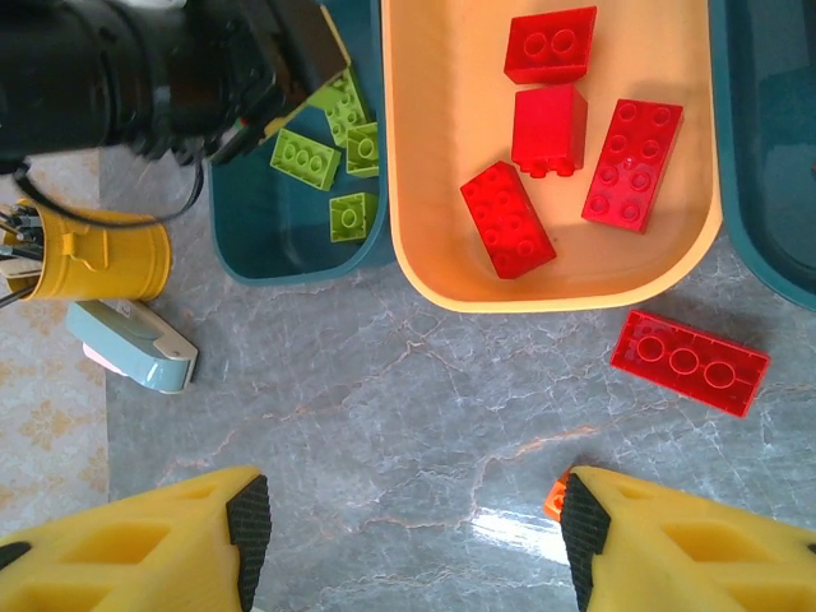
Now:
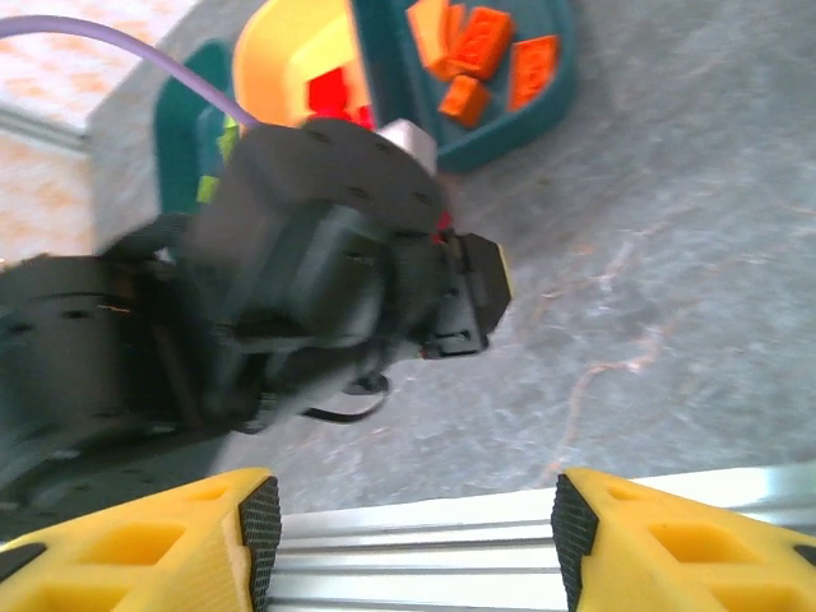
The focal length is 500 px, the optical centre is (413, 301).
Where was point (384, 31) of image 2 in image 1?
out of view
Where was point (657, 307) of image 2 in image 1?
out of view
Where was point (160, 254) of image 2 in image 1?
out of view
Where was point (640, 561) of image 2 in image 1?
on the gripper
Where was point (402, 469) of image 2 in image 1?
out of view
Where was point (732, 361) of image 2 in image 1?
out of view
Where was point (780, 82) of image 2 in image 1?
out of view
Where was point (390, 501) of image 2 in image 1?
out of view
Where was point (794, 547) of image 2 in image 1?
on the gripper
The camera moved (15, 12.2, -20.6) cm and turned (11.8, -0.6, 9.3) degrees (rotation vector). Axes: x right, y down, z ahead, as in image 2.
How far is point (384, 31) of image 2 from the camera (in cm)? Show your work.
Match in image 1: out of view, so can't triangulate
Depth ≈ 46.2 cm
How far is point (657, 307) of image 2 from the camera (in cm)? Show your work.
Match in image 1: out of view, so can't triangulate
Depth ≈ 34.1 cm
